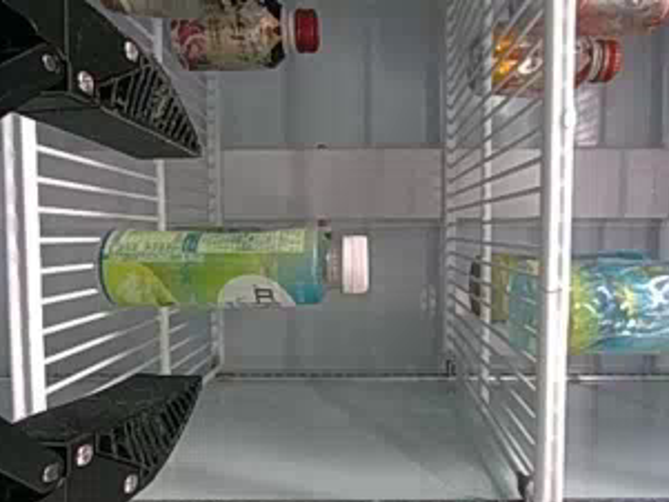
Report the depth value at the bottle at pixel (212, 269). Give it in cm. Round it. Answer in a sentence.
Relative to the camera, the bottle at pixel (212, 269) sits at a depth of 32 cm.

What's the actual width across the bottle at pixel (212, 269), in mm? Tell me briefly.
The bottle at pixel (212, 269) measures 52 mm across.

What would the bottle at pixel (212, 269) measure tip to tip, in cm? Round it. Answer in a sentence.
Based on the photo, the length of the bottle at pixel (212, 269) is estimated at 18 cm.

